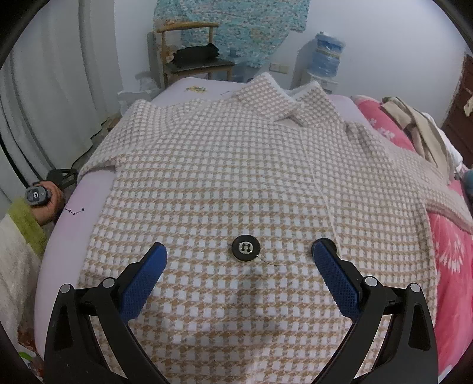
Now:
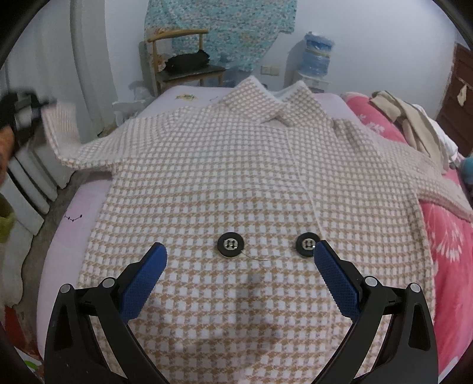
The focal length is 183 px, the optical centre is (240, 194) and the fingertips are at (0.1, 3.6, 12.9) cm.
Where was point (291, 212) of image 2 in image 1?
[307, 216]
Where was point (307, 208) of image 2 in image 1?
[323, 213]
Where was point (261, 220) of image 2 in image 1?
[277, 223]
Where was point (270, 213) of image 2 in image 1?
[286, 216]
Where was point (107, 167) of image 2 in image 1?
[111, 161]
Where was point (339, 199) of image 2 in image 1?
[352, 205]
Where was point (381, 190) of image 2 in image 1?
[392, 198]
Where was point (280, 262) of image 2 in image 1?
[296, 267]
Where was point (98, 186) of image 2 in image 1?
[101, 177]
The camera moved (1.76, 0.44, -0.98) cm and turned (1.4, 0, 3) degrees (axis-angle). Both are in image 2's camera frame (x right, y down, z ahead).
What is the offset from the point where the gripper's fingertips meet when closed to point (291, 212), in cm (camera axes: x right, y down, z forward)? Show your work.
In image 1: (307, 216)
Lens distortion: too large to triangulate
Depth ~ 20.1 cm
Right of the camera ~ 5.8 cm
Down from the camera ~ 2.1 cm
From the fingertips = (right, down, depth) - fingertips = (5.8, 2.1, 20.1) - (0.1, 3.6, 12.9) = (5.7, -1.5, 7.2) cm
Between the fingers? no
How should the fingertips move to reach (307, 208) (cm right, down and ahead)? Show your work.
In image 1: (323, 213)
Lens distortion: too large to triangulate
Depth ~ 20.4 cm
Right of the camera ~ 7.9 cm
Down from the camera ~ 1.7 cm
From the fingertips = (right, down, depth) - fingertips = (7.9, 1.7, 20.4) - (0.1, 3.6, 12.9) = (7.8, -1.9, 7.5) cm
Between the fingers? no
